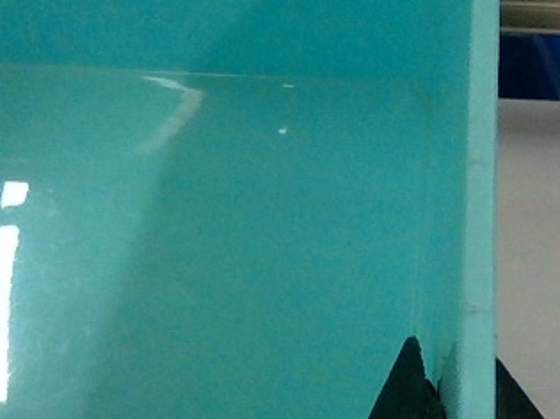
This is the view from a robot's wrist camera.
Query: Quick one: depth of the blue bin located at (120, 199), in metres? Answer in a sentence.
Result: From where the picture was taken, the blue bin located at (120, 199) is about 0.206 m away.
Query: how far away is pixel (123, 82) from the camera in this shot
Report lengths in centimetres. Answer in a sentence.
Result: The distance from the camera to pixel (123, 82) is 22.2 cm.
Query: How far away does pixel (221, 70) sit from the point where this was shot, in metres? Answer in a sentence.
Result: The distance between the lens and pixel (221, 70) is 0.218 m.
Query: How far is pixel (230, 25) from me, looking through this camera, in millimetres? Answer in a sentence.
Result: Looking through the camera, pixel (230, 25) is about 202 mm away.
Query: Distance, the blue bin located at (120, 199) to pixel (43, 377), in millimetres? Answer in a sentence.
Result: The segment joining the blue bin located at (120, 199) and pixel (43, 377) has a length of 50 mm.
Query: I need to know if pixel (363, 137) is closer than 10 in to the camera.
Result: yes
